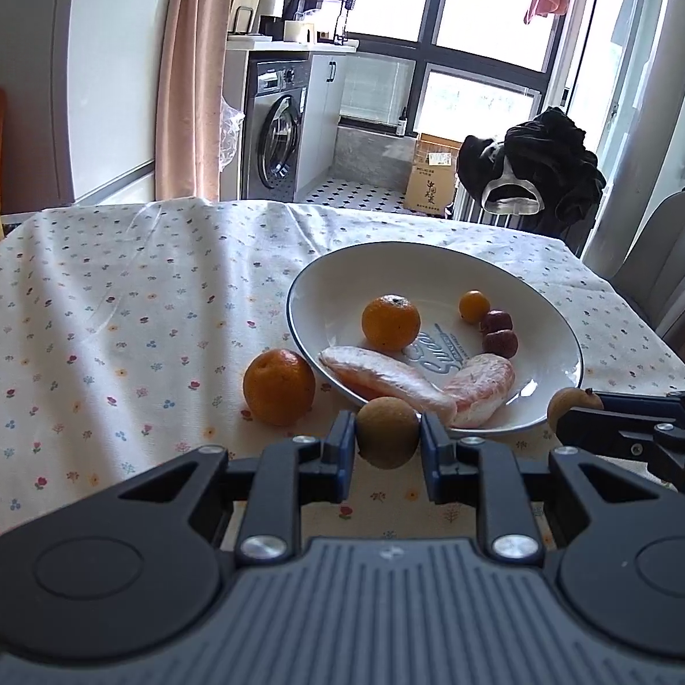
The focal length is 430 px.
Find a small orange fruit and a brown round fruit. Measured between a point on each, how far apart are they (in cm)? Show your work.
Small orange fruit: pixel (277, 378), depth ≈ 22.1 cm
Brown round fruit: pixel (386, 423), depth ≈ 13.7 cm
Gap in the image plane ≈ 5.8 cm
Depth gap = 22.1 - 13.7 = 8.4 cm
Distance = sqrt(gap in the image plane^2 + depth gap^2) = sqrt(5.8^2 + 8.4^2) = 10.2 cm
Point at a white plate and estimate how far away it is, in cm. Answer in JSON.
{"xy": [328, 295], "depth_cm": 30.9}
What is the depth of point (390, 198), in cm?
264.9
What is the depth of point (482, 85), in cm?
244.0
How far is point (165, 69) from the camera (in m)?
0.87
